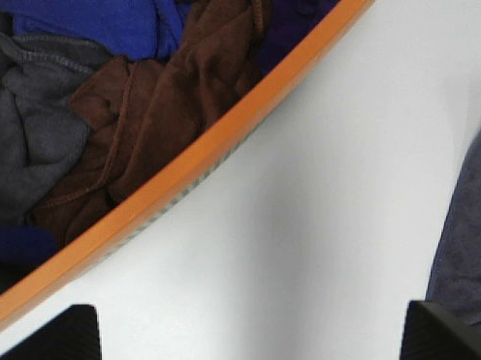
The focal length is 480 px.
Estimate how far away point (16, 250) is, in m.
0.341
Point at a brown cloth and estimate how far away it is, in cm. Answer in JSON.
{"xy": [145, 108], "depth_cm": 32.5}
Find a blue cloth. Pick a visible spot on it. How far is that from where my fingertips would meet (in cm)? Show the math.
Where the fingertips would meet: at (250, 336), depth ≈ 12.1 cm
Blue cloth: at (141, 29), depth ≈ 34.2 cm
Forward = object depth - fingertip depth = 34.2 - 12.1 = 22.1 cm
Right of the fingertips ≈ -7.7 cm
Down from the fingertips ≈ -16.1 cm
Total distance = √(forward² + right² + down²) = √(22.1² + (-7.7)² + (-16.1)²) = 28.4 cm
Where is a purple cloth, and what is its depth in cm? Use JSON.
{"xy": [294, 16], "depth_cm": 38.8}
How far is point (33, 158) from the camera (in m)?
0.318
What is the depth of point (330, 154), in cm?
41.4
